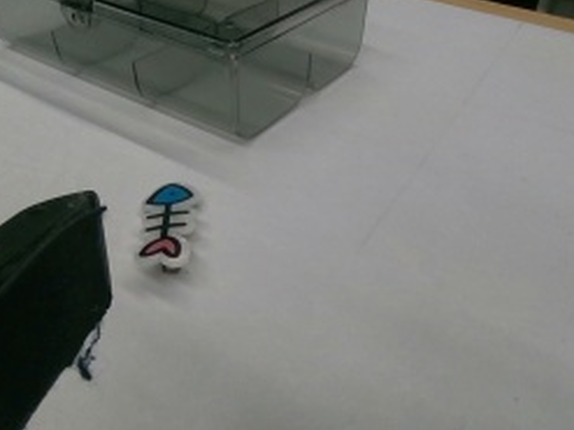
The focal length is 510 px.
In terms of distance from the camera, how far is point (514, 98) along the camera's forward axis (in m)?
0.274

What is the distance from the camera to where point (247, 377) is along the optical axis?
0.144 m

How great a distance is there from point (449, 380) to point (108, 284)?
0.101m

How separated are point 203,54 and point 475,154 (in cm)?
13.0

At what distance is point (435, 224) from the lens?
194 millimetres

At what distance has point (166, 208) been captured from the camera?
189mm

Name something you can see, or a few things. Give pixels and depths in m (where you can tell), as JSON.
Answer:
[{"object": "charm", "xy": [168, 224]}, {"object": "box", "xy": [173, 19], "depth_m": 0.211}]

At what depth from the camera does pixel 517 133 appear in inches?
9.68

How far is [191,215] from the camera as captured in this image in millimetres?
189

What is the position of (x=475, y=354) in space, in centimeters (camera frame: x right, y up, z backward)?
(5.7, -4.2, -15.0)

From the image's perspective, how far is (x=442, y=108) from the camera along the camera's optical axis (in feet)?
0.861

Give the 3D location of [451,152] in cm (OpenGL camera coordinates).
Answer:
(7.7, 2.9, -23.1)

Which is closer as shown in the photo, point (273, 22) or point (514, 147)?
point (273, 22)

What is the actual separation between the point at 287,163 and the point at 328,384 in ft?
0.347

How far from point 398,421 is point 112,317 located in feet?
0.293

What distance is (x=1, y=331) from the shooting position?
0.206ft

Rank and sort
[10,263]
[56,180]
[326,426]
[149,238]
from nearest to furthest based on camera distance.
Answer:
[10,263]
[326,426]
[149,238]
[56,180]

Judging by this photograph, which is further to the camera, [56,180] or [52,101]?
[52,101]
